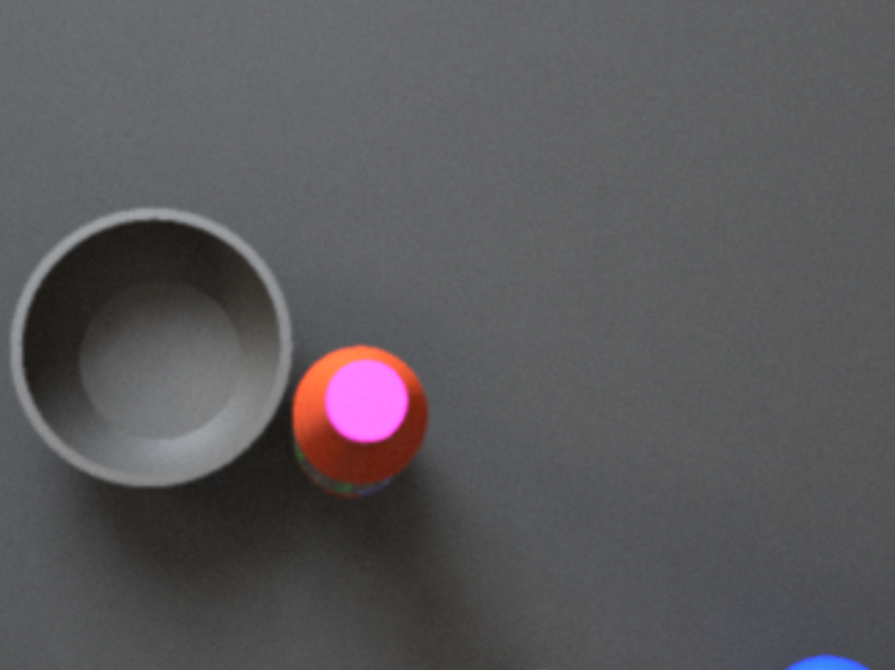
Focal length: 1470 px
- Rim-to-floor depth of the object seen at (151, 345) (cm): 4.5
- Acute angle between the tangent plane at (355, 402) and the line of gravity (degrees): 90
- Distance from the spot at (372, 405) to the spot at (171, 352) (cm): 17.8
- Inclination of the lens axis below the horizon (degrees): 79
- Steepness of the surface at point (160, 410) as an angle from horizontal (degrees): 0
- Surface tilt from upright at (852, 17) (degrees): 90
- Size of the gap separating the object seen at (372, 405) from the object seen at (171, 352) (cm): 0.8
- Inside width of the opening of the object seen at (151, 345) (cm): 11.8
